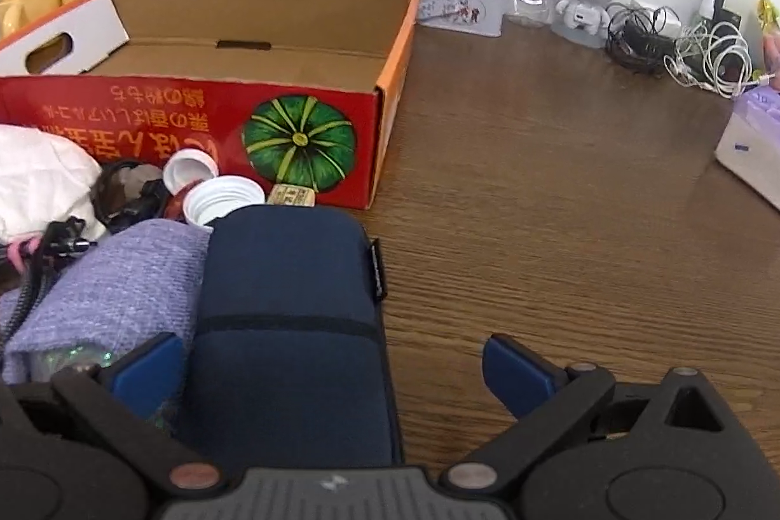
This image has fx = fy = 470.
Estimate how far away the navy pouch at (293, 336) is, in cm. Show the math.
Actual span ~ 6.9 cm
Opposite edges: (193, 339), (384, 334)
Span in the image = sqrt((384 - 193)**2 + (339 - 334)**2) = 191 px
Distance = focal length * actual span / span in the image = 470 * 6.9 / 191 = 17.0 cm
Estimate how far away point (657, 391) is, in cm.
7.1
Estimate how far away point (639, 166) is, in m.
0.305
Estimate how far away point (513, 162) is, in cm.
29.7
